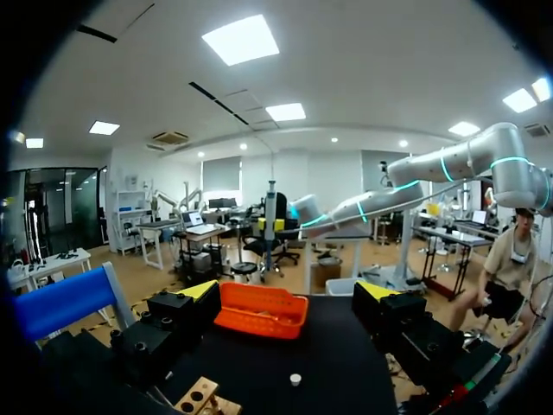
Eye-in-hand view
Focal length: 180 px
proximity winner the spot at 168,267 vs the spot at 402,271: spot at 402,271
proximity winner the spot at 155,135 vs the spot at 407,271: spot at 407,271
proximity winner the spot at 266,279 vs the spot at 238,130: spot at 266,279
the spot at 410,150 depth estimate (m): 4.23
